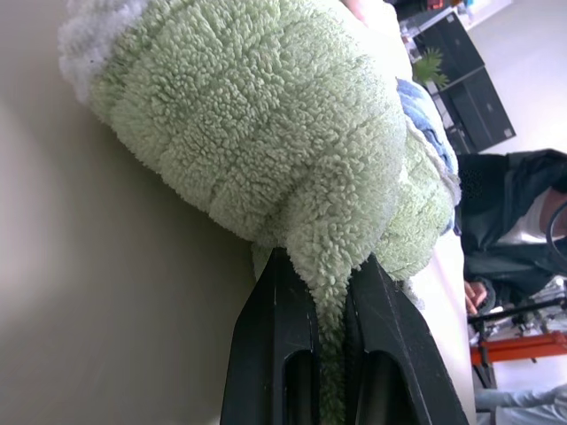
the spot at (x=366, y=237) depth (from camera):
7 centimeters
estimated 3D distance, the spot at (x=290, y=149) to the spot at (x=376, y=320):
4 centimeters
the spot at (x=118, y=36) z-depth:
7 centimeters
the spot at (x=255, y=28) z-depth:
7 centimeters
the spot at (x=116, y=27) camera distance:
7 centimeters
